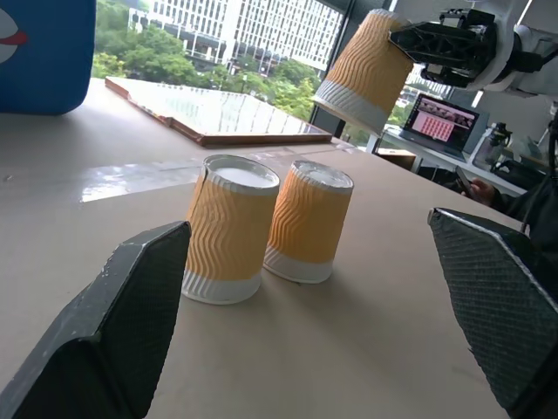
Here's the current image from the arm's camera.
Which lies at a shorter distance from the camera: pixel (438, 231) or pixel (228, 365)?
A) pixel (228, 365)
B) pixel (438, 231)
Answer: B
Let me check the distance from pixel (90, 202) to pixel (91, 114).
A) 26.0 centimeters
B) 15.6 centimeters
C) 9.3 centimeters
D) 43.6 centimeters
Answer: A
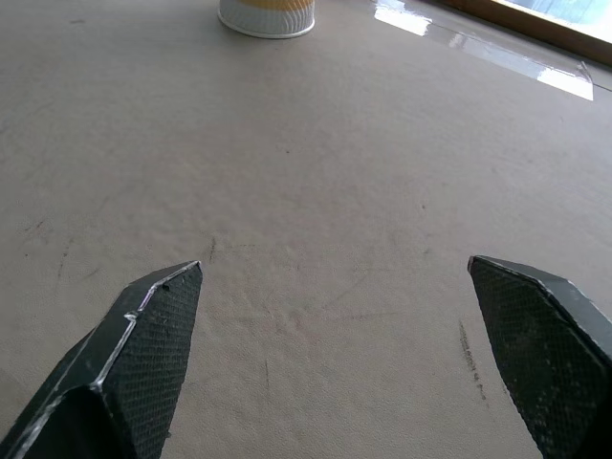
Which lies at a shorter distance from the camera: pixel (172, 141) or pixel (524, 387)?
A) pixel (524, 387)
B) pixel (172, 141)
Answer: A
Let me check the distance from pixel (374, 151) to pixel (408, 191).
A) 3.0 centimeters
B) 5.6 centimeters
Answer: A
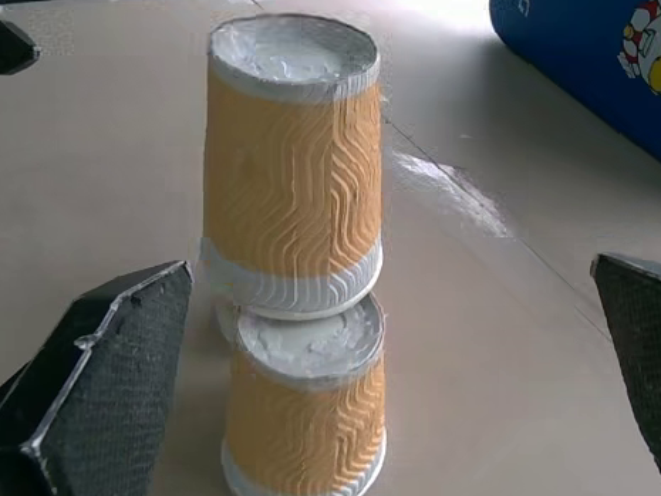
Which lies at a shorter distance from the camera: pixel (653, 127) or pixel (283, 176)?
A) pixel (653, 127)
B) pixel (283, 176)
Answer: B
Let me check the distance from pixel (283, 176) to pixel (263, 213).
Answer: 1.4 centimeters.
